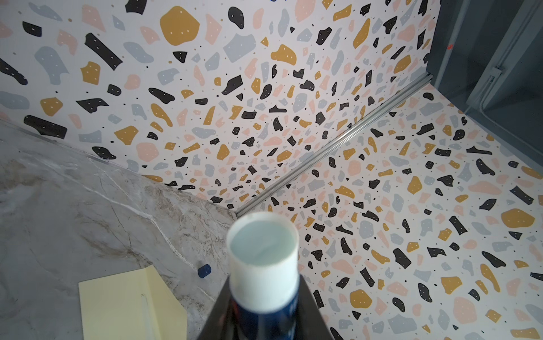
Estimate how far from the lens the pale yellow envelope @ (123, 306) is. Give it in m. Answer: 0.328
Work out whether pixel (121, 218) or the small dark blue cap @ (204, 271) is the more distant one. Answer: small dark blue cap @ (204, 271)
I need to know if pixel (391, 287) is closer than 0.4 metres to the camera. Return a boolean. Answer: false
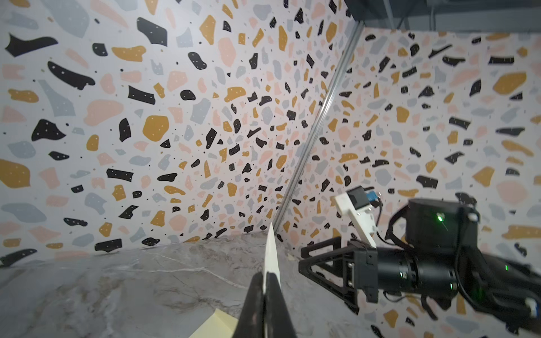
Estimate how far from the lens the sheet @ (270, 257) is. Give it in m. Answer: 0.108
Work out whether pixel (112, 15) or pixel (491, 34) is the more distant one. Answer: pixel (491, 34)
I need to know if pixel (420, 259) is closer than 0.6 metres to the camera. Return a boolean. Answer: true
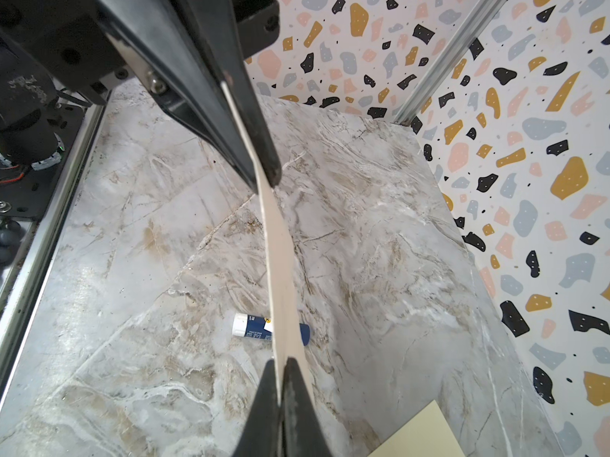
Estimate how far from the lens pixel (584, 160) is. Give it in m. Answer: 0.446
Work out whether pixel (105, 327) or the envelope @ (425, 435) is the more distant one. Answer: envelope @ (425, 435)
I need to know if pixel (34, 158) is closer than 0.2 metres to the camera. Return a boolean. Answer: false
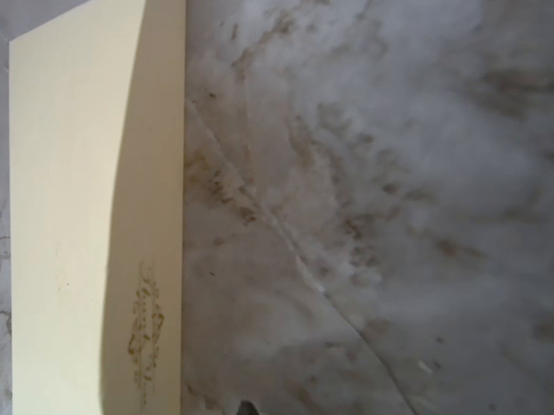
Estimate how far from the lens pixel (91, 263) is. Give it in m. Answer: 0.127
Work out whether pixel (188, 151) or pixel (50, 76) is the more distant one. Answer: pixel (50, 76)
I need to know if pixel (60, 413) is closer than 0.06 metres to the camera. Return a boolean. Answer: false
